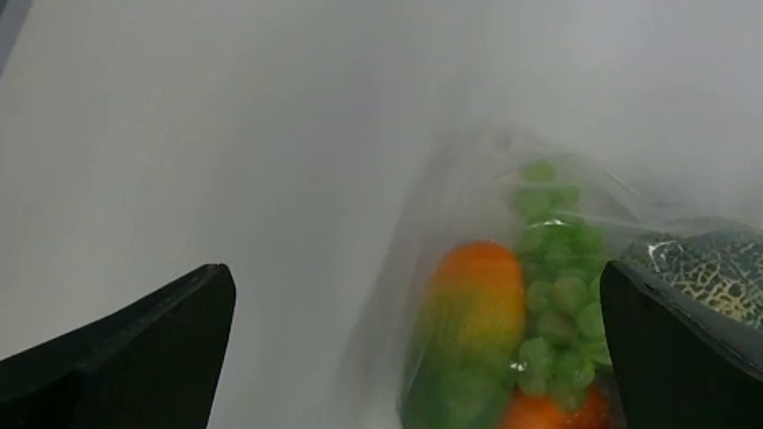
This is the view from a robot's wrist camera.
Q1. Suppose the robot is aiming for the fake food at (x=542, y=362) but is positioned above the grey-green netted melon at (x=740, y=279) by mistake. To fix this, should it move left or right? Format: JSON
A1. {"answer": "left"}

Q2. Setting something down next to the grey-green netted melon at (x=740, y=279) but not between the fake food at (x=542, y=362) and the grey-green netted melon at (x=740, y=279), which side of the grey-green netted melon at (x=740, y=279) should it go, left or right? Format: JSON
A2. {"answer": "right"}

